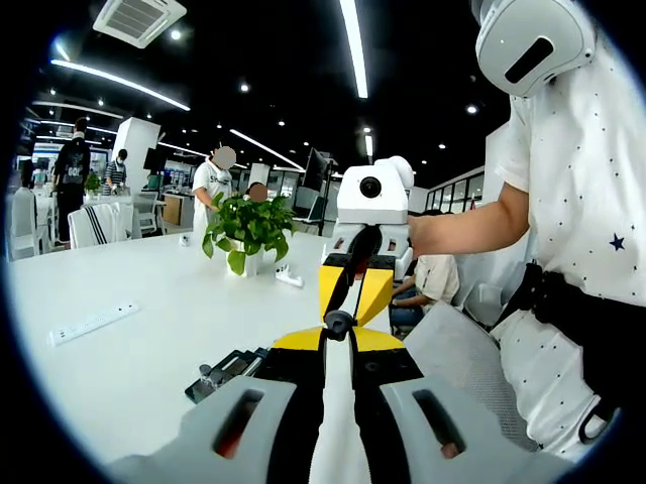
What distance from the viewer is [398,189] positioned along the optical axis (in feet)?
0.705

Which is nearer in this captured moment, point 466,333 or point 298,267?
point 466,333

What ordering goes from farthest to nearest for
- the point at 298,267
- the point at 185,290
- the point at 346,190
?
the point at 298,267 > the point at 185,290 > the point at 346,190

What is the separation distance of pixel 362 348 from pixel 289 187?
5322mm

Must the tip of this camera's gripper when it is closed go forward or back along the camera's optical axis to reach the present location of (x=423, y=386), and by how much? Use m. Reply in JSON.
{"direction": "back", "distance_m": 0.066}

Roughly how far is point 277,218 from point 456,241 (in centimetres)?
53.6

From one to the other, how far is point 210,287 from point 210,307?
0.113m

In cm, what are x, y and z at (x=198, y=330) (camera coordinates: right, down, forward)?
(-27.6, 21.2, 36.5)

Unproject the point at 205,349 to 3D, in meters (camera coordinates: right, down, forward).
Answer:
(-0.233, 0.227, 0.318)

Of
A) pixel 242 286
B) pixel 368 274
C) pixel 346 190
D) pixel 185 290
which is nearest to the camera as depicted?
pixel 368 274

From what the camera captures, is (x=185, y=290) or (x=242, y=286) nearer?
(x=185, y=290)

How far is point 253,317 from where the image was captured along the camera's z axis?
47.8cm

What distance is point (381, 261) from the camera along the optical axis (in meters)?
0.182

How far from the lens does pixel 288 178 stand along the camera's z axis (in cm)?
518.8

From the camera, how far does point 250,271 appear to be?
71.0 centimetres

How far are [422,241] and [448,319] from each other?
17.3 centimetres

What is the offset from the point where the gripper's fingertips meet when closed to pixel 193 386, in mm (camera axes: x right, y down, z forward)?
(-176, 144, 65)

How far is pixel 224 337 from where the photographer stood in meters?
0.373

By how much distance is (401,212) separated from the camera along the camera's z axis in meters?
0.218

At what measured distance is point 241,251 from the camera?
645mm

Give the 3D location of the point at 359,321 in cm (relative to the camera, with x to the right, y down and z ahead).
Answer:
(2.6, 6.5, 14.5)

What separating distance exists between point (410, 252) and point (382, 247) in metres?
0.029

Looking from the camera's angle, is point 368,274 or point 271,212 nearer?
point 368,274

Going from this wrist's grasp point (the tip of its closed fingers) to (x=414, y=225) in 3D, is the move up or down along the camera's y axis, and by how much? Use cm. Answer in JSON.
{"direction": "up", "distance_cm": 7.1}

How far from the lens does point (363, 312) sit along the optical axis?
0.488ft

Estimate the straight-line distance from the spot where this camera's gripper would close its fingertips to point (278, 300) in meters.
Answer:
0.514

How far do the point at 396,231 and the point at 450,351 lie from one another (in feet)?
0.824
